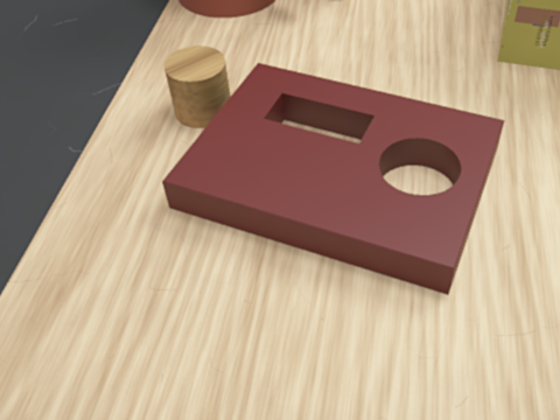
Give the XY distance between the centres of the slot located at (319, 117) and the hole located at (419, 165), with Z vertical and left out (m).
0.06m
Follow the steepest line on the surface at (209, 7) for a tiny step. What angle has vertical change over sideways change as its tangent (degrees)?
90 deg
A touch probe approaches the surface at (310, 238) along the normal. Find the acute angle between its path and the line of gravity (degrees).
90 deg
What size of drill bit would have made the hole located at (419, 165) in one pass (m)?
0.04m
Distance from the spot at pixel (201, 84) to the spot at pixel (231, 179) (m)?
0.07m
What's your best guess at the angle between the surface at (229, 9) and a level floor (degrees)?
90 deg
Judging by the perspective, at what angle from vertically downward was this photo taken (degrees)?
43 deg
